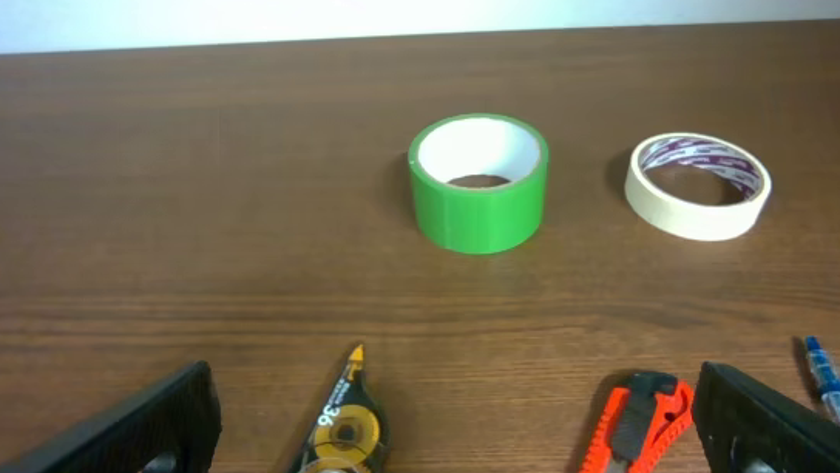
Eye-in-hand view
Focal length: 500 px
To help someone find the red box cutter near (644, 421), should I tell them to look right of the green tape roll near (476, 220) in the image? Yes
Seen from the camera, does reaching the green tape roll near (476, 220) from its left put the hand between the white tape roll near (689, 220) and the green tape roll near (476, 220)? No
